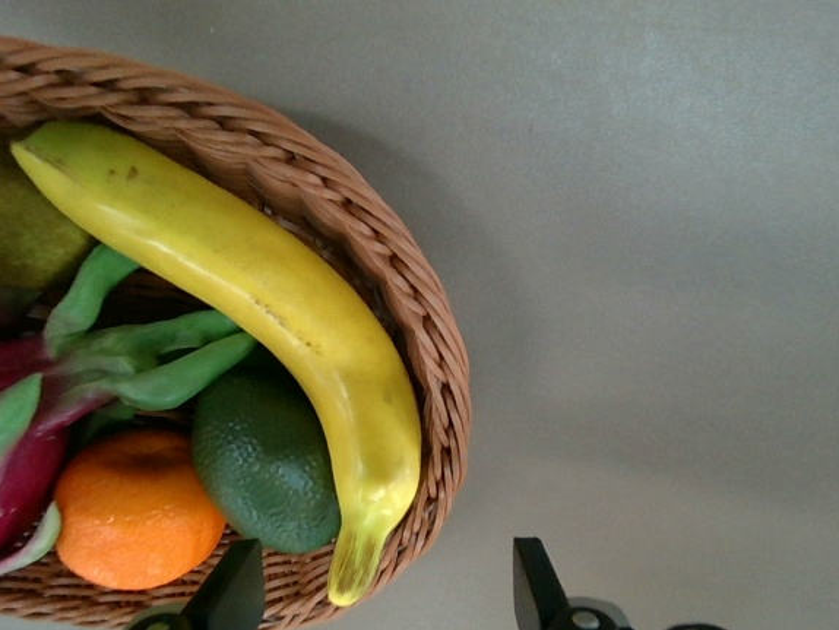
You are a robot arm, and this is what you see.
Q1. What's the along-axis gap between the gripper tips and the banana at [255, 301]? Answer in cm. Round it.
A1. That'd be 5 cm.

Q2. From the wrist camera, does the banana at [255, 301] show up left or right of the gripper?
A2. Left.

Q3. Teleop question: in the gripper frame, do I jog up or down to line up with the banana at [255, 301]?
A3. Move the gripper up.

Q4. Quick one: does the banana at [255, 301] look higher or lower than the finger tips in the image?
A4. The banana at [255, 301] is higher in the image.

